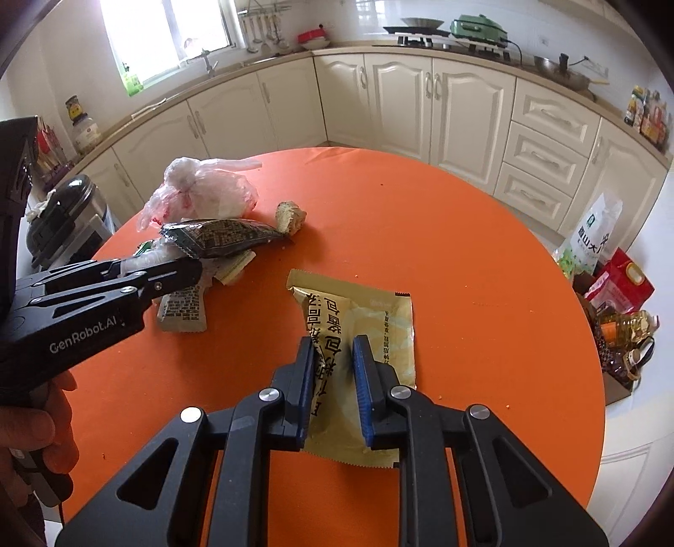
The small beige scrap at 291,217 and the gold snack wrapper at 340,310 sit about ten centimetres from each other.
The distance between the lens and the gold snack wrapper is thirteen centimetres.
